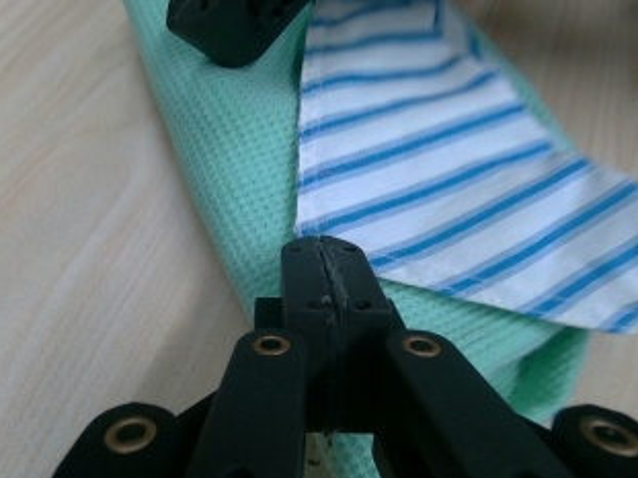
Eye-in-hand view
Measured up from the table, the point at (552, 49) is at 0.0 inches.
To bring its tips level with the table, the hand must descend 1.0 inches.
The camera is 5.1 inches above the table.
